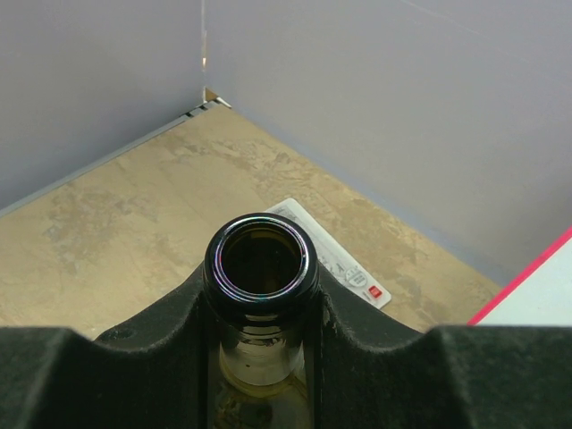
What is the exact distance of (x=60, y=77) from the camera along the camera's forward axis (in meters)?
0.443

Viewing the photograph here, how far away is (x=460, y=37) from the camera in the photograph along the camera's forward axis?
1.190 feet

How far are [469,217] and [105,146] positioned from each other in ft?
1.600

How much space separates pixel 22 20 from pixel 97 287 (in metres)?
0.284

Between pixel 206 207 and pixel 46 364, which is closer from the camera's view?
pixel 46 364

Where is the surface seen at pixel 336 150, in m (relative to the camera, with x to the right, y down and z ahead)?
(0.067, -0.086, 0.529)

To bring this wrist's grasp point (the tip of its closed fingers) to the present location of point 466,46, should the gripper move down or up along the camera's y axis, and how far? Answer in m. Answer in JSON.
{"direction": "up", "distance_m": 0.170}

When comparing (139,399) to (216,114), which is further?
(216,114)

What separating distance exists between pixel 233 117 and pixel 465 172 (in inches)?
13.43

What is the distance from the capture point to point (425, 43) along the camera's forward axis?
1.261ft

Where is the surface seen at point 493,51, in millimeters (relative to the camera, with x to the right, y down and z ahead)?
(183, -144, 351)

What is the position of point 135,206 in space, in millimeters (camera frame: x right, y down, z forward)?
(-182, -9, 459)

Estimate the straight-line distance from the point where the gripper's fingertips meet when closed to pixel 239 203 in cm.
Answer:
34.3

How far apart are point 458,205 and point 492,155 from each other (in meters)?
0.073

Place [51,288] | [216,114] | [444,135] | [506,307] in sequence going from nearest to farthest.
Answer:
1. [506,307]
2. [51,288]
3. [444,135]
4. [216,114]

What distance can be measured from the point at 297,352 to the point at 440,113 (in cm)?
36.0

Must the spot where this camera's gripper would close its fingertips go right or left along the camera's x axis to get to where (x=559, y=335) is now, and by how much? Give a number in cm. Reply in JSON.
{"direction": "right", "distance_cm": 3.4}

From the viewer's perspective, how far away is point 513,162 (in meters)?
0.387

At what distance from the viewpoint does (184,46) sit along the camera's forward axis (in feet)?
1.857

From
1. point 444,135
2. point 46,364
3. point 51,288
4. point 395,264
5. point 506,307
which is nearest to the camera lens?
point 46,364

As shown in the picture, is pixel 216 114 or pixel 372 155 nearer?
pixel 372 155

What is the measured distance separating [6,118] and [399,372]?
1.688 ft

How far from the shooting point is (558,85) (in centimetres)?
33.3

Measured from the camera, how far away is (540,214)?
0.395 meters

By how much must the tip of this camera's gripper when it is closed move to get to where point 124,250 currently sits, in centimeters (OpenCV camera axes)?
(-16.8, 2.2, 26.8)

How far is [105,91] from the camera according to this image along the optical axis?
0.502m

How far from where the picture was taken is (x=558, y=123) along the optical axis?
346mm
